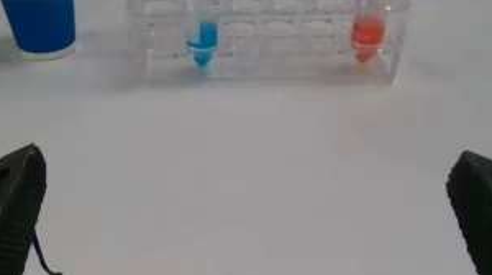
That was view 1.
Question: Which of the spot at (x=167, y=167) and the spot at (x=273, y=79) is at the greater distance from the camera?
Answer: The spot at (x=273, y=79).

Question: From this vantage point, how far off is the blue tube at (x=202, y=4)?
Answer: About 45.8cm.

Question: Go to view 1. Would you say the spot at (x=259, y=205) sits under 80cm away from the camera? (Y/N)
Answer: Y.

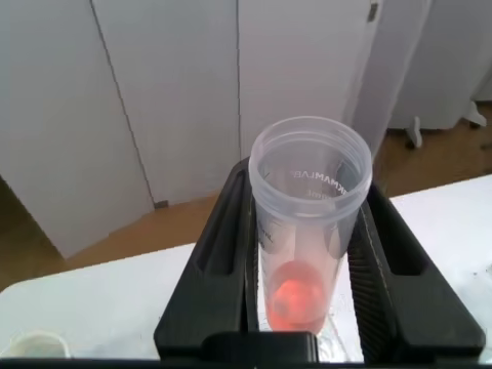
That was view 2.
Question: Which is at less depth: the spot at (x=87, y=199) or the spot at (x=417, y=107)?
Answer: The spot at (x=87, y=199).

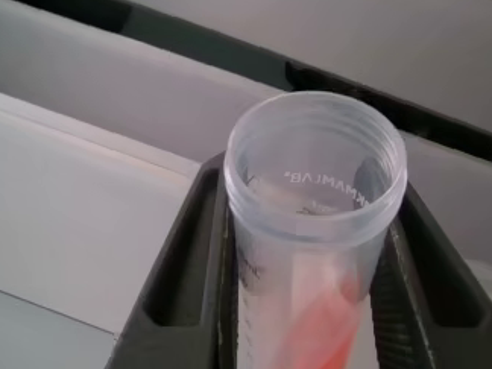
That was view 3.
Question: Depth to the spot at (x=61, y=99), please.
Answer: About 113.2cm.

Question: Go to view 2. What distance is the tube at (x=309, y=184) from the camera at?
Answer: About 11.6cm.

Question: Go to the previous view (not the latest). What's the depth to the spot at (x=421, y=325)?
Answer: About 6.4cm.

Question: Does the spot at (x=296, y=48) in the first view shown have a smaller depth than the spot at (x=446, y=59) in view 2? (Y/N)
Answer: Y.

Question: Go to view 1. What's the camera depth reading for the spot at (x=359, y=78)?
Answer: About 50.0cm.

